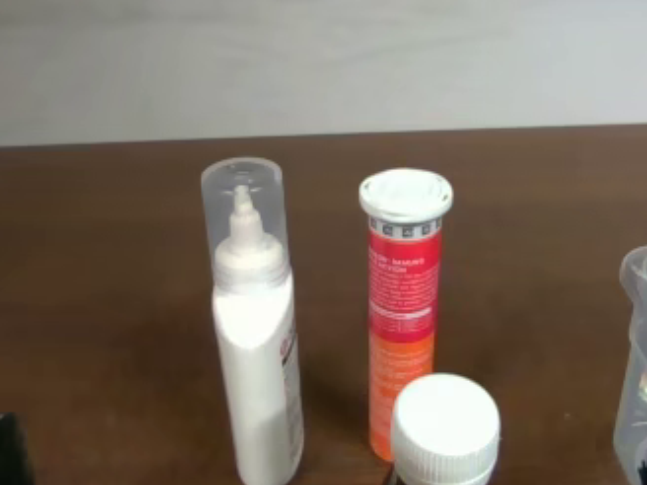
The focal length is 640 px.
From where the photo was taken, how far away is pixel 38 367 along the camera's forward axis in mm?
368

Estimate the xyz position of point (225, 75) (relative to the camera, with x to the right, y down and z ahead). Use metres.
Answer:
(-0.091, -0.156, 0.595)

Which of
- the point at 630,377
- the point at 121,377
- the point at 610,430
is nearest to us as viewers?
the point at 630,377

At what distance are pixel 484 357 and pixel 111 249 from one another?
27.3cm

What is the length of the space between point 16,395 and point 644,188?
0.47 metres

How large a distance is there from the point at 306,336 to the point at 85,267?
175 millimetres

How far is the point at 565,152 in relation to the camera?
571mm

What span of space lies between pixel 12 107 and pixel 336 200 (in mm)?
333

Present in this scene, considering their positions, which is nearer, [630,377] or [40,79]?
[630,377]

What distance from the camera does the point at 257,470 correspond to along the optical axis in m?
0.28

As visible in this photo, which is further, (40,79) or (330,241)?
(40,79)

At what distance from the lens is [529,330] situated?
374 mm

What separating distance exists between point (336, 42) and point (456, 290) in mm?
281

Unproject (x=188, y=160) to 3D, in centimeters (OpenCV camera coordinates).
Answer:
(-12.3, -7.5, 58.9)

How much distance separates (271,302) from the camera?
0.25m

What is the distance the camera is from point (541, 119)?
2.017 ft

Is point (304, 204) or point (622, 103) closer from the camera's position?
point (304, 204)

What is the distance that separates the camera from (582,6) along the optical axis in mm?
557

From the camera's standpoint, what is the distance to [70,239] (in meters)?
0.48

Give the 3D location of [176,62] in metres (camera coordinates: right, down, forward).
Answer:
(-0.135, -0.167, 0.588)

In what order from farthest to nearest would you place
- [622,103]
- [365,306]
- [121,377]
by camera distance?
[622,103] > [365,306] > [121,377]

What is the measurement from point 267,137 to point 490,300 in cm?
31.0

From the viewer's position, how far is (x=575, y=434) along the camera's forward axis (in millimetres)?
309
